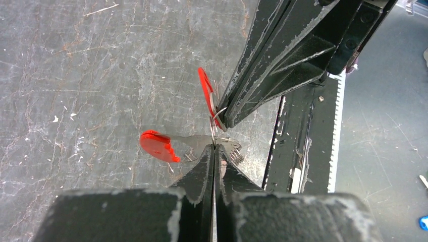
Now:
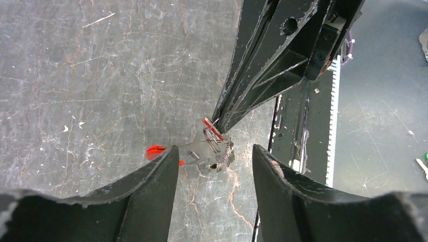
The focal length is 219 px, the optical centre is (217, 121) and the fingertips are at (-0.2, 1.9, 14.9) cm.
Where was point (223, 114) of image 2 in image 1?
[232, 103]
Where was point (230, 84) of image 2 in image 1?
[244, 66]
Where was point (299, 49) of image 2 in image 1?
[326, 34]
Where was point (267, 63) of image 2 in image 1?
[293, 41]
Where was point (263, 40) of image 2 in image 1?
[291, 12]
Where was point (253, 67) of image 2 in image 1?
[275, 46]
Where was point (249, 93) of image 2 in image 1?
[265, 79]
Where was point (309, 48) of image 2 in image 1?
[340, 32]
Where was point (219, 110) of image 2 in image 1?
[228, 98]
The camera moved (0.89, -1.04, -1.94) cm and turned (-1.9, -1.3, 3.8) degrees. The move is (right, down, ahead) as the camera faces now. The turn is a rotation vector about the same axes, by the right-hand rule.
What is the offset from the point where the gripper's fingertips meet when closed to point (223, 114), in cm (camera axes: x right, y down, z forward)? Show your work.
Same point in image 1: (232, 103)
Lens distortion: small
With the camera's turn undone = (232, 103) rotated by (1.9, 1.3, -3.8) degrees = (236, 95)
Parallax in y = 95 - 114 = -19 px
Pixels from centre = 95 - 121 = -26 px
Depth = (focal length * move down - pixels from centre * move ahead) / parallax = (219 * (-1.04) - (-26) * (-1.94)) / (-19) = (-227.76 - 50.44) / (-19) = -278.2 / (-19) = 14.6 cm
Right of the camera = (x - centre x) * depth / focal length = (223 - 217) * 14.6 / 219 = 0.4 cm
Down from the camera = (y - centre y) * depth / focal length = (114 - 121) * 14.6 / 219 = -0.5 cm
Offset = (right, down, depth) - fingertips = (0.4, -0.5, 14.6) - (-0.2, 1.9, 14.9) = (0.6, -2.4, -0.3) cm
Between the fingers? no
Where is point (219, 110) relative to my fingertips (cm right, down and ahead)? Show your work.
Same point in image 1: (228, 98)
Lens distortion: small
With the camera's turn undone = (228, 98) rotated by (1.9, 1.3, -3.8) degrees = (231, 90)
Parallax in y = 90 - 110 = -20 px
Pixels from centre = 90 - 121 = -31 px
Depth = (focal length * move down - pixels from centre * move ahead) / parallax = (219 * (-1.04) - (-31) * (-1.94)) / (-20) = (-227.76 - 60.14) / (-20) = -287.9 / (-20) = 14.4 cm
Right of the camera = (x - centre x) * depth / focal length = (219 - 217) * 14.4 / 219 = 0.1 cm
Down from the camera = (y - centre y) * depth / focal length = (110 - 121) * 14.4 / 219 = -0.7 cm
Offset = (right, down, depth) - fingertips = (0.1, -0.7, 14.4) - (-0.2, 1.9, 14.9) = (0.3, -2.6, -0.5) cm
Between the fingers? no
